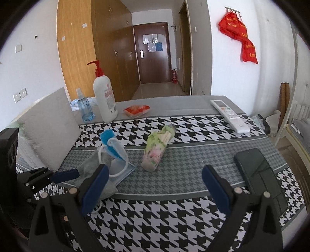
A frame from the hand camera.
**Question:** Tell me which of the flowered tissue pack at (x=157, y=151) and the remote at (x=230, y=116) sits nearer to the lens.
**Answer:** The flowered tissue pack.

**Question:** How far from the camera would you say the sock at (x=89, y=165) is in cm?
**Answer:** 16.7 cm.

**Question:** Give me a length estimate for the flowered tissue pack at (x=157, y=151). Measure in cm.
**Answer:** 9.6 cm.

